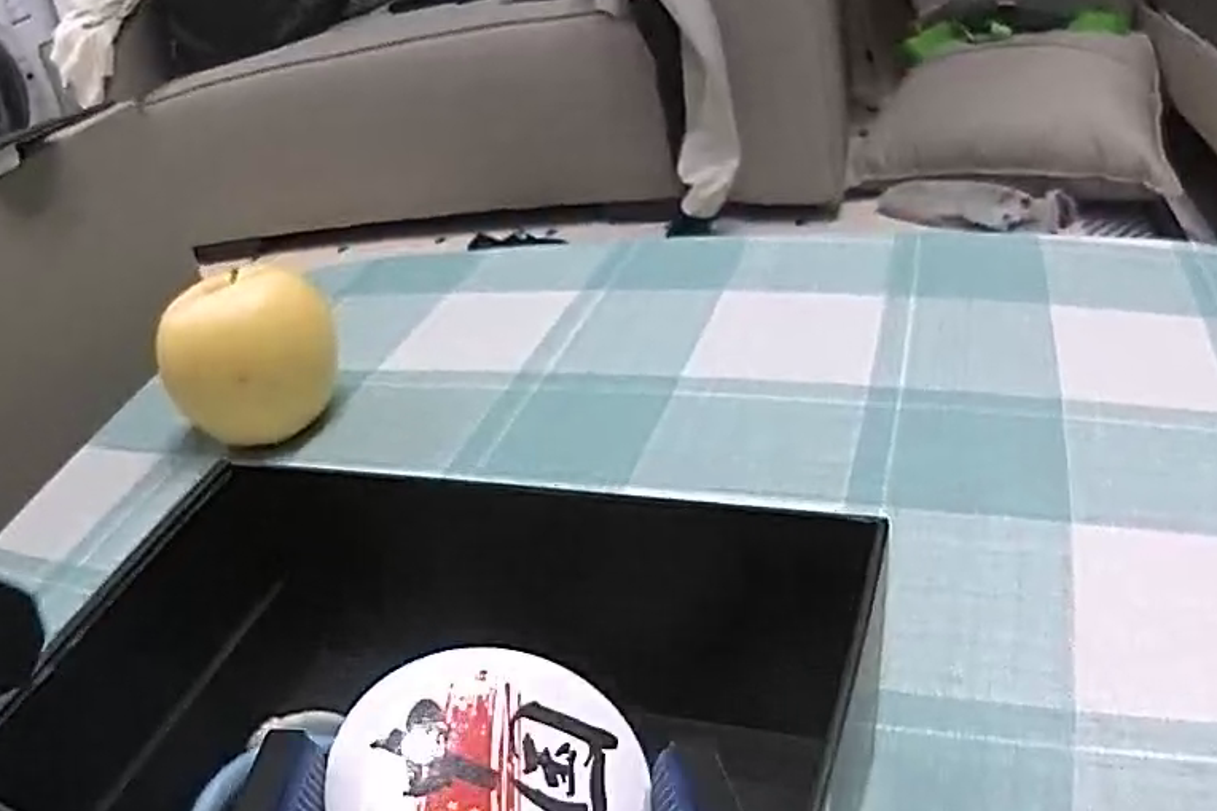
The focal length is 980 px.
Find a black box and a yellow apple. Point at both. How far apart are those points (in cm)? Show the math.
Black box: pixel (284, 585), depth ≈ 27.4 cm
Yellow apple: pixel (247, 356), depth ≈ 36.8 cm
Offset across the image ≈ 8.8 cm
Depth offset = 36.8 - 27.4 = 9.4 cm
Straight-line distance = sqrt(offset across the image^2 + depth offset^2) = sqrt(8.8^2 + 9.4^2) = 12.9 cm
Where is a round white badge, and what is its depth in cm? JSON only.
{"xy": [486, 794], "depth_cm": 11.8}
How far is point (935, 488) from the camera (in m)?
0.292
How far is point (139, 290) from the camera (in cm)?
53.2
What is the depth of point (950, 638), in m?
0.243
